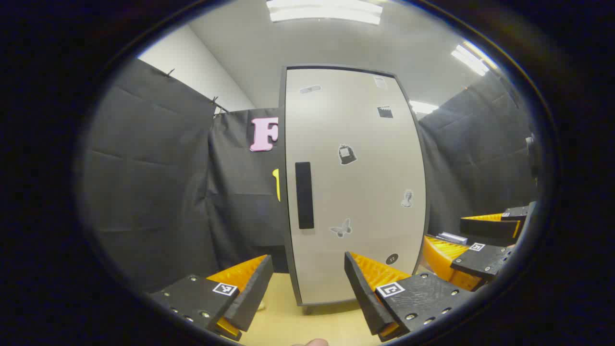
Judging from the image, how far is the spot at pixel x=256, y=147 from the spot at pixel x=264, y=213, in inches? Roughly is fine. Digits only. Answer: 23
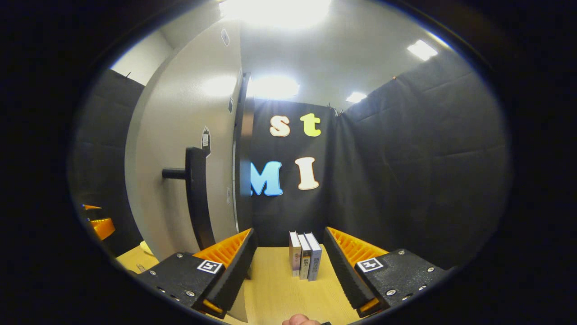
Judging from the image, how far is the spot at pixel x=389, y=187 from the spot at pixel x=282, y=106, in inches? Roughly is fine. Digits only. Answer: 51
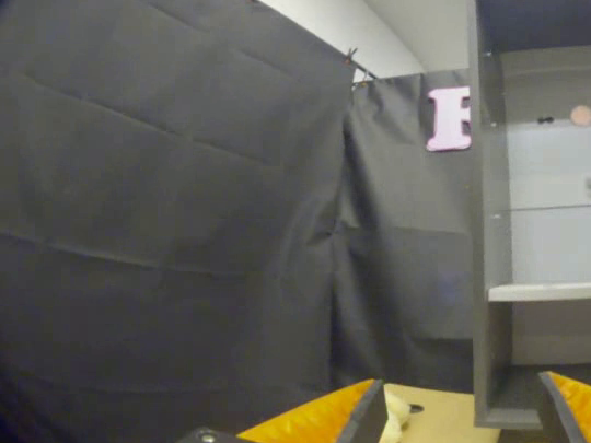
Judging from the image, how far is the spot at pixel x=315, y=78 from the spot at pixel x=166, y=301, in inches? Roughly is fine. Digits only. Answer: 44
